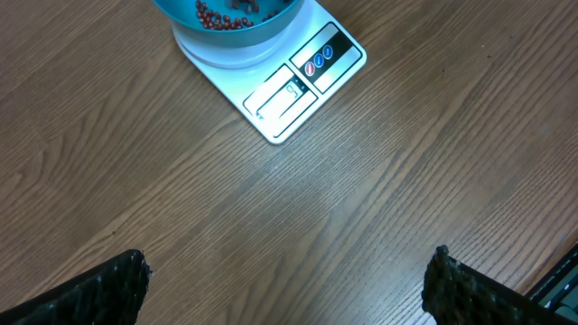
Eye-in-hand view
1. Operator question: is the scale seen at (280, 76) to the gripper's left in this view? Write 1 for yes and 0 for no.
1
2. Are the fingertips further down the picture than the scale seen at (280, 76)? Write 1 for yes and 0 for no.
1
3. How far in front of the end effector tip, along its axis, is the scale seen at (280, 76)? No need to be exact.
0.27 m
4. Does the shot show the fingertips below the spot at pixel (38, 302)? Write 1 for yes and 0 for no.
0
